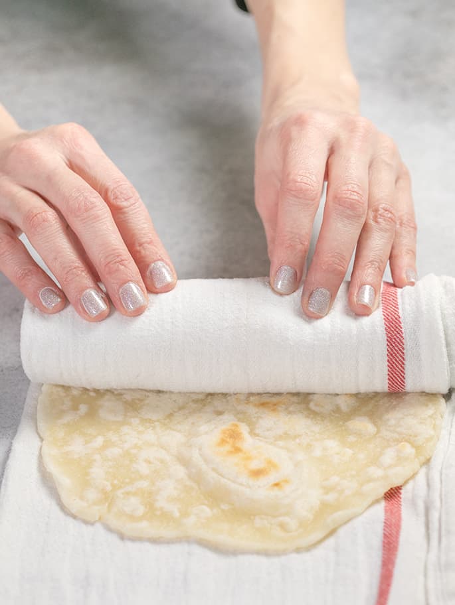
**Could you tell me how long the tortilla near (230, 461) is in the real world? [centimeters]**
18.5 cm

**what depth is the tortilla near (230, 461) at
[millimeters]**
523 mm

